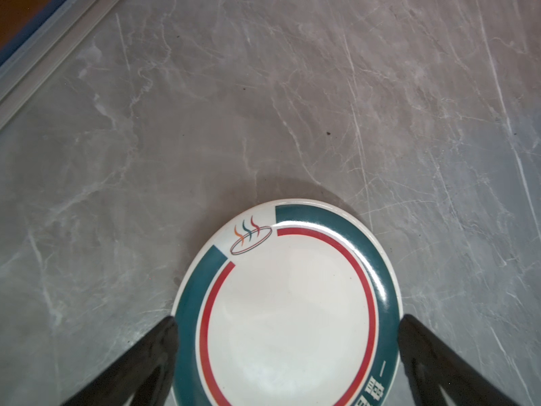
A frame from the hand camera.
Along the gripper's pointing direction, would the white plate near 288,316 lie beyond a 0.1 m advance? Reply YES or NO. NO
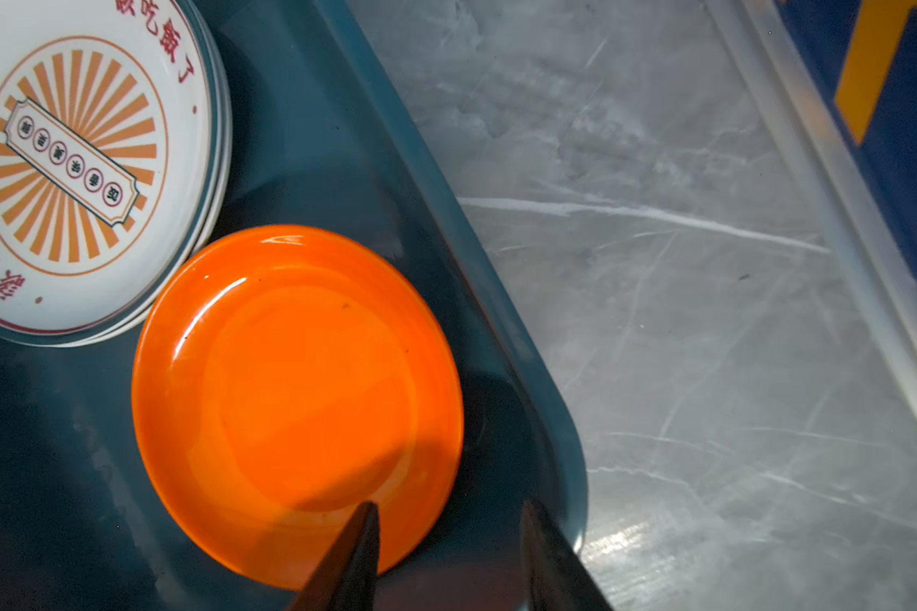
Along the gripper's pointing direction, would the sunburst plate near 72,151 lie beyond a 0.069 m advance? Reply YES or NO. YES
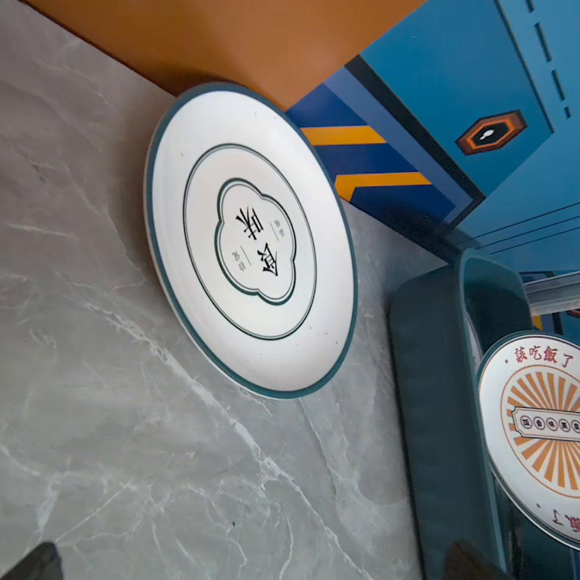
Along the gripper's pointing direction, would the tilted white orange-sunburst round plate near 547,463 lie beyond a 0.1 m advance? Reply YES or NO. YES
